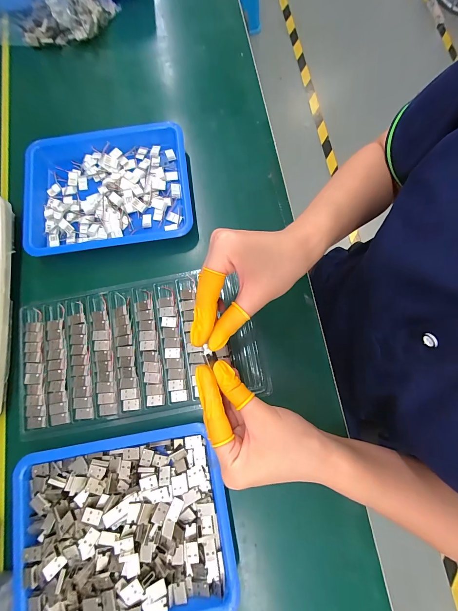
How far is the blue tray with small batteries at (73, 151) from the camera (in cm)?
37.3
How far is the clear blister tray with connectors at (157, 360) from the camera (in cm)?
33.3
